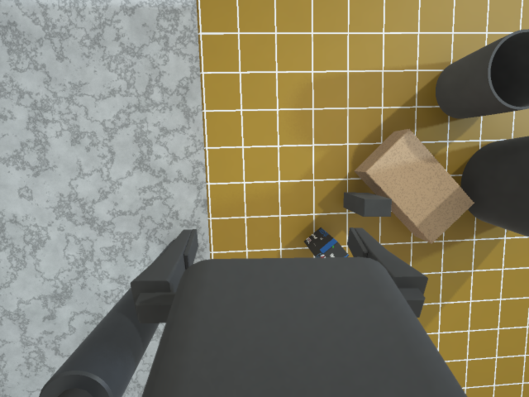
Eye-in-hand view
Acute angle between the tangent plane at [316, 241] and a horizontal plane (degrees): 90 deg
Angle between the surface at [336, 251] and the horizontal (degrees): 0 deg
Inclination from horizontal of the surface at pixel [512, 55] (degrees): 89 deg
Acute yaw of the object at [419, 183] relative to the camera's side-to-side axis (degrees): 45 deg
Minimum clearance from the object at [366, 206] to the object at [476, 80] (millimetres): 134 millimeters
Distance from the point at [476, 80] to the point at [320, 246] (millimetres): 231 millimeters
